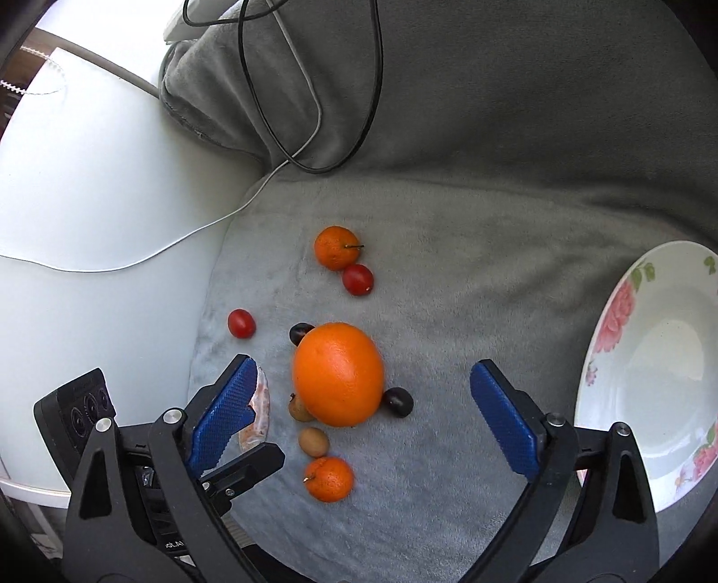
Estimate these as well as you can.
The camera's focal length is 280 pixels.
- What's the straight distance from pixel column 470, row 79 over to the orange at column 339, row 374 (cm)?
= 19.7
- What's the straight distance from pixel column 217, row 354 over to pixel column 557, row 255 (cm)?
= 36.3
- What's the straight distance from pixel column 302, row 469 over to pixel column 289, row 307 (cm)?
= 15.8
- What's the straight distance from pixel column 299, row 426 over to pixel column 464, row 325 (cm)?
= 16.9
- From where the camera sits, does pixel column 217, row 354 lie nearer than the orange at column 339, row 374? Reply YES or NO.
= NO
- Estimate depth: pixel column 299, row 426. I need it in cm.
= 22.4
